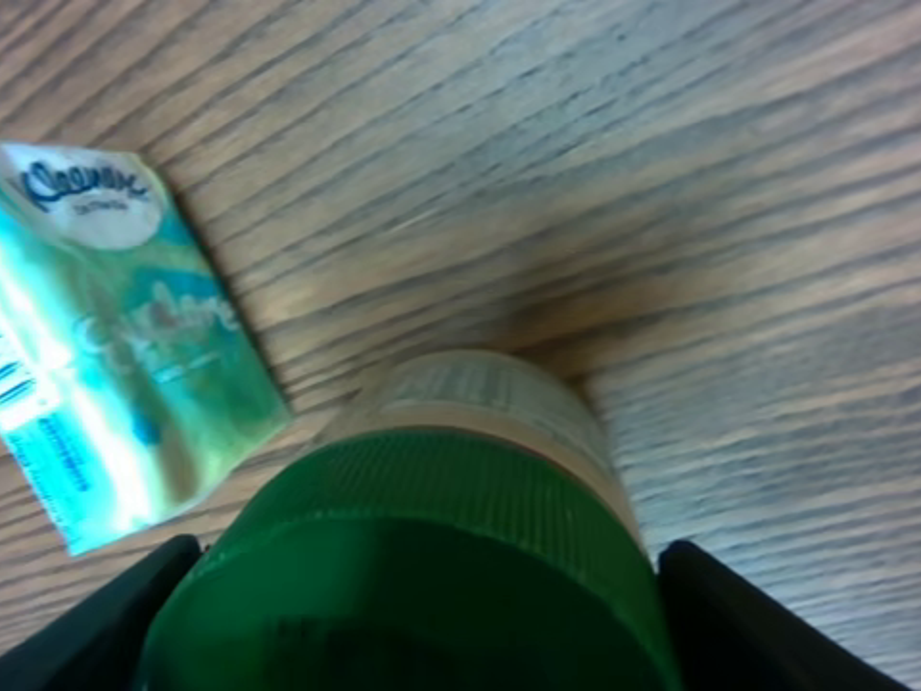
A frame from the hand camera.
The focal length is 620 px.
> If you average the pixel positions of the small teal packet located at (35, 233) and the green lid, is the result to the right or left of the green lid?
left
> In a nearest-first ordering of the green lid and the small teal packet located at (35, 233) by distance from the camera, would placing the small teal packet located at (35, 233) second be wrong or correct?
correct
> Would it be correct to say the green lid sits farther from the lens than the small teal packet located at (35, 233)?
no
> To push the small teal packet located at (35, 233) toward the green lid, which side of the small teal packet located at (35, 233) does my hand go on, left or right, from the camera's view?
left
